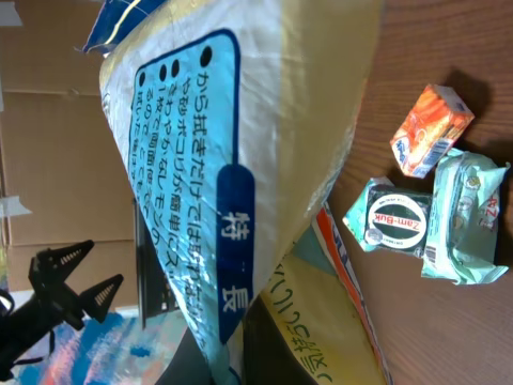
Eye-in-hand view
The teal packet at x=465, y=209 is the target; the vertical direction the orange packet at x=439, y=118 needs to travel in the image is down.
to get centred horizontally in the frame, the teal packet at x=465, y=209 needs to go left.
